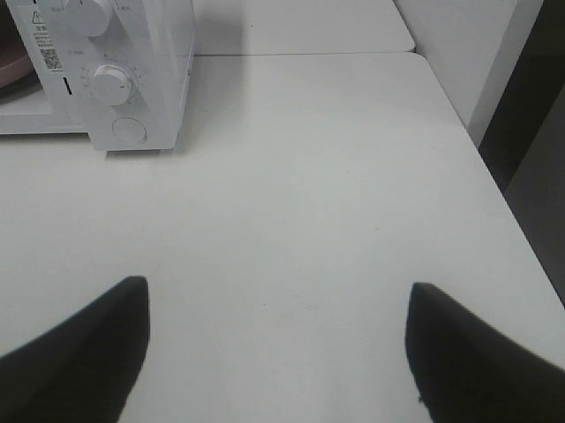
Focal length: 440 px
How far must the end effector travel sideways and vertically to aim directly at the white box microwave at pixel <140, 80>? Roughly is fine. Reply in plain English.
13 cm to the left and 2 cm up to line up with the white box microwave at pixel <140, 80>.

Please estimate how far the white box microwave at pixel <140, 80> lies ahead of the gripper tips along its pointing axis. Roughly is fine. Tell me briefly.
That'd be 35 cm.

